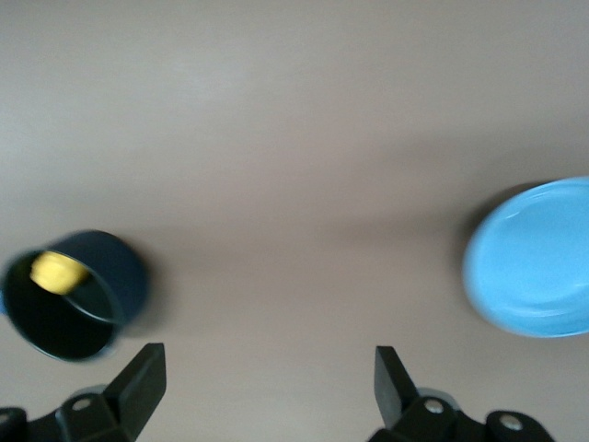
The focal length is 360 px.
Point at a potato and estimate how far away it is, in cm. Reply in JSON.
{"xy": [57, 270], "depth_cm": 44.9}
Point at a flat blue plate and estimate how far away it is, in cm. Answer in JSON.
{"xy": [534, 259], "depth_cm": 42.9}
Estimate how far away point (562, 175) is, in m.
0.396
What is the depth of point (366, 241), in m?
0.457
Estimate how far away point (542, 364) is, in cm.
47.6
